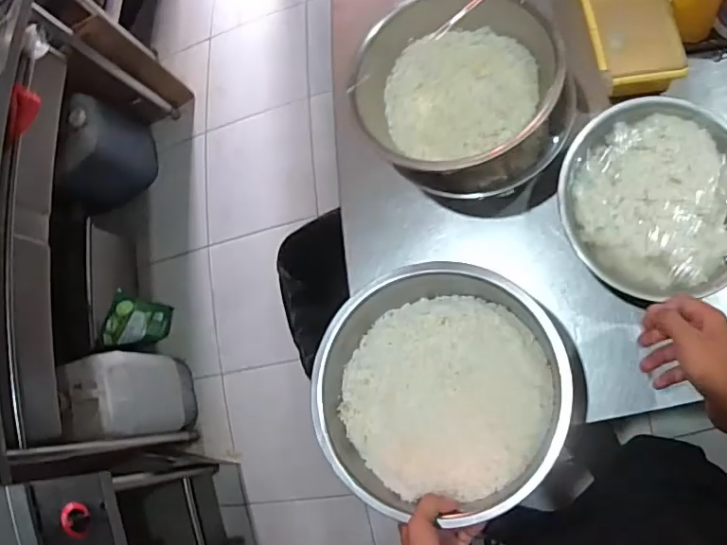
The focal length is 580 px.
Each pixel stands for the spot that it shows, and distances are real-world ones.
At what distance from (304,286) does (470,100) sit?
1.991ft

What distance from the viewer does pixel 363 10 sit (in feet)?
2.665

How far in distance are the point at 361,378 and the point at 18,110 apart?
1.133 meters

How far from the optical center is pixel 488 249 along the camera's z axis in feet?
2.332

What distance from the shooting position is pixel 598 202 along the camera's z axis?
0.598m

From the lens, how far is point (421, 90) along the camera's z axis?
2.165 ft

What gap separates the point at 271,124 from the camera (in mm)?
1848

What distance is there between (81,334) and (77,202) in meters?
0.417

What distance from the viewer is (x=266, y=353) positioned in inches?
67.48

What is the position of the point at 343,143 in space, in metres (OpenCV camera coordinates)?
(-0.032, -0.175, 0.789)

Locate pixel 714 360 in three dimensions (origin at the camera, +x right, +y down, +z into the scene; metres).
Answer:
(0.284, 0.075, 0.409)

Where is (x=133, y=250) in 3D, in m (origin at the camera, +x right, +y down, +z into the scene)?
(-0.813, -0.074, 1.913)

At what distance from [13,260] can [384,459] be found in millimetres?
1071

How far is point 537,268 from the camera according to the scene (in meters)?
0.689

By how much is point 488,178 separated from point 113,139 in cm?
152.0

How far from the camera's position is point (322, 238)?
43.88 inches

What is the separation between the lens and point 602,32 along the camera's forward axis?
0.624m
